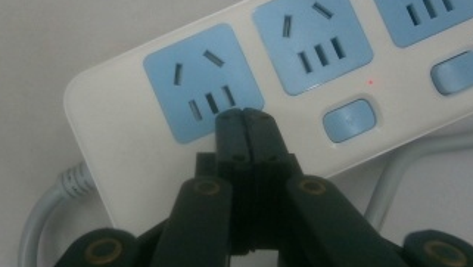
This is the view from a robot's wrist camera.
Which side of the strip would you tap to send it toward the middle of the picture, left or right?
left

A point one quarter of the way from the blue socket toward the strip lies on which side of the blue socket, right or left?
left

